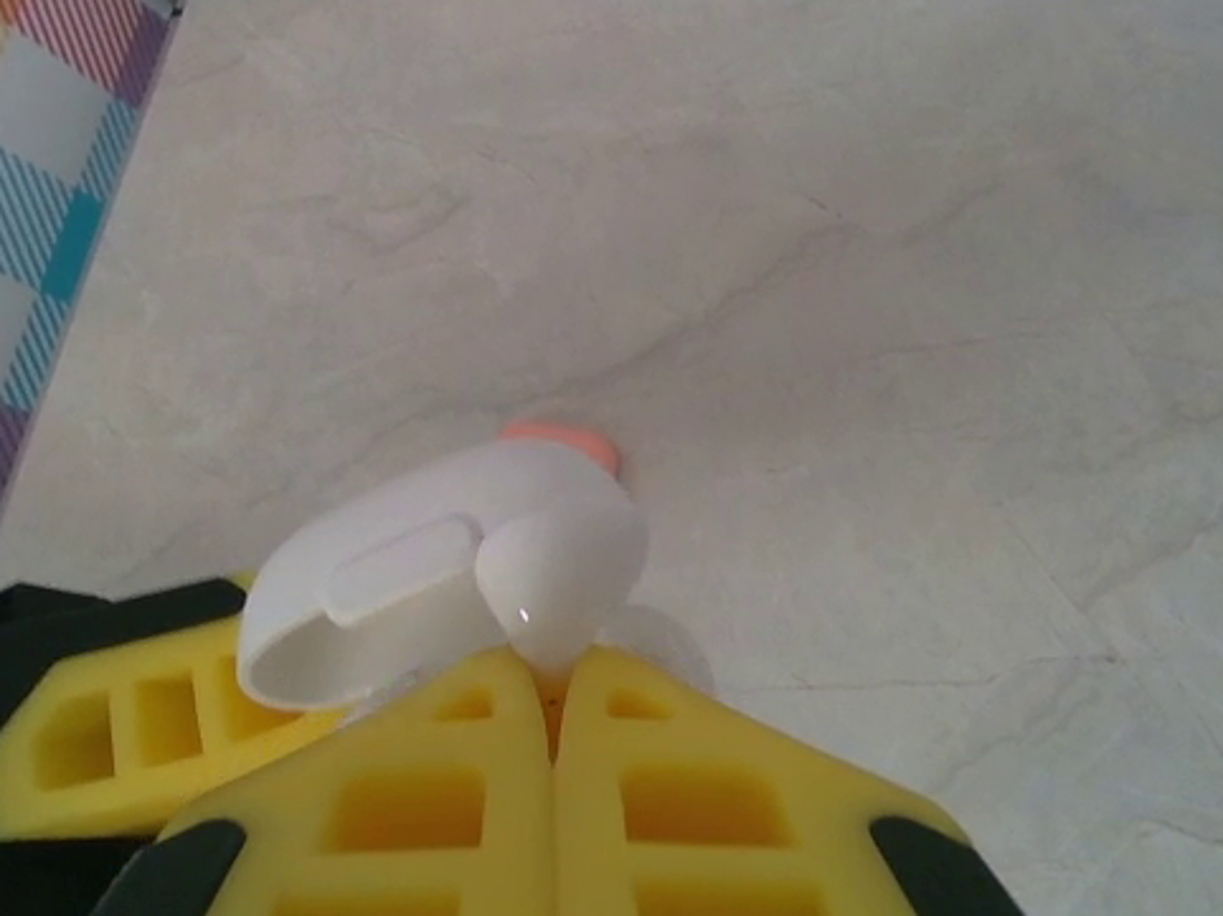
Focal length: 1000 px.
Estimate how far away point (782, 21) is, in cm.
46.4
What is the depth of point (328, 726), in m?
0.111
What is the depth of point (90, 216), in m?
0.787
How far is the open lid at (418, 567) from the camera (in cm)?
10.2
